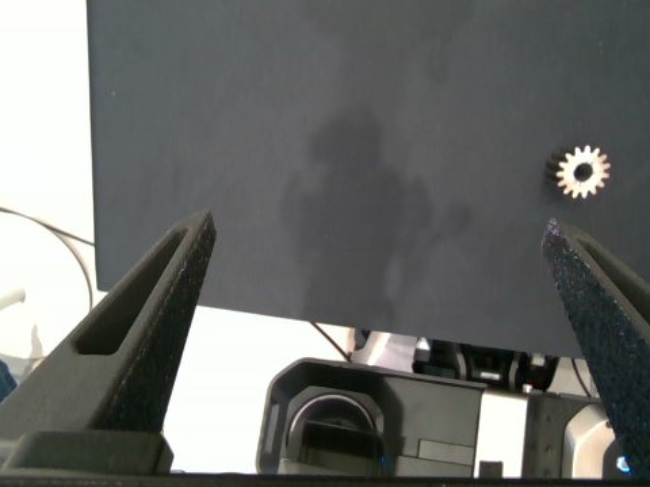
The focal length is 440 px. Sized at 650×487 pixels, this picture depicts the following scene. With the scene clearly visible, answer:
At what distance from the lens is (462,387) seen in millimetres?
478

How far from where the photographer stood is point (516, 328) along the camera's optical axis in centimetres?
40.8

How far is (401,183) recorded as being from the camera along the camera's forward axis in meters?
0.380

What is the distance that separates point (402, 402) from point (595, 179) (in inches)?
11.47

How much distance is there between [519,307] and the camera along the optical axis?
1.319 ft

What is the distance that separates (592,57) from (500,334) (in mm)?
251

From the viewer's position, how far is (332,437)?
34.0cm

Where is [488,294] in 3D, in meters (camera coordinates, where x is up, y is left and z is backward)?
(-0.047, -0.152, -0.401)

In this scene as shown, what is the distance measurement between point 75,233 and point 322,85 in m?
1.093

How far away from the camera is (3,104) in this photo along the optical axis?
1132 millimetres

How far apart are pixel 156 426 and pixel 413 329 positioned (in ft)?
1.162

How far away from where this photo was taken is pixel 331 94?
36.3 centimetres

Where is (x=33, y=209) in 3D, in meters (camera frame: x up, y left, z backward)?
(0.093, 0.785, -1.207)

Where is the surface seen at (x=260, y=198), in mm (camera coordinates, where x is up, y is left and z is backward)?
(40, 56, -393)

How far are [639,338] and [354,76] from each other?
319 mm

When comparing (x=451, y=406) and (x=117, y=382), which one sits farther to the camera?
(x=451, y=406)

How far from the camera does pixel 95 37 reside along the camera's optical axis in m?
0.365

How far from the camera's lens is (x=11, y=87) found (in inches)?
43.97

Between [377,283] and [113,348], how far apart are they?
0.334 meters

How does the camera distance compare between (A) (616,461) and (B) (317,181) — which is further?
(A) (616,461)

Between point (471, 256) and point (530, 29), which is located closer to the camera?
point (530, 29)

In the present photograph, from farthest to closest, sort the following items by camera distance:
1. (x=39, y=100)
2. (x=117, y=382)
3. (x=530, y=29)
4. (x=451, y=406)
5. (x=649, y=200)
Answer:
1. (x=39, y=100)
2. (x=451, y=406)
3. (x=649, y=200)
4. (x=530, y=29)
5. (x=117, y=382)

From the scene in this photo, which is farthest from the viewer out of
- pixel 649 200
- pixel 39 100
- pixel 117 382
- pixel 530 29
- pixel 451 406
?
pixel 39 100
